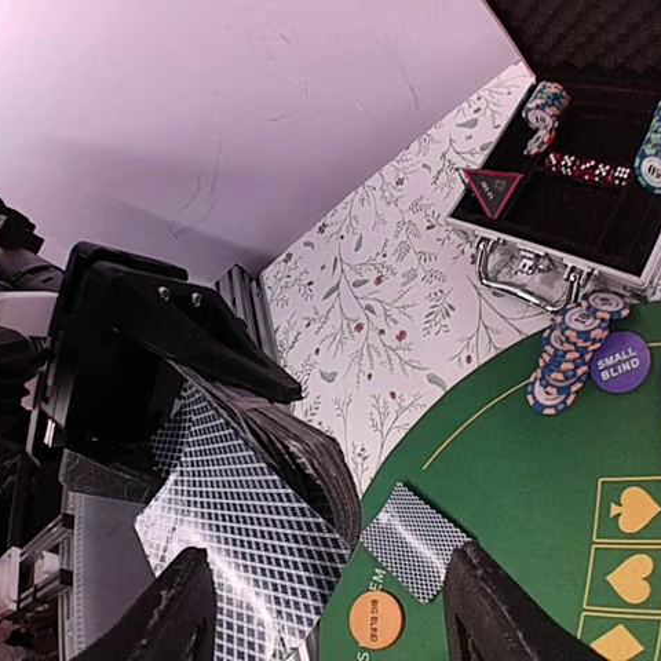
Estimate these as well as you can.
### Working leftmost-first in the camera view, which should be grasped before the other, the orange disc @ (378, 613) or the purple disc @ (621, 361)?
The orange disc

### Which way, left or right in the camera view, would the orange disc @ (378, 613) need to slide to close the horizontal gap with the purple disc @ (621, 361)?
Right

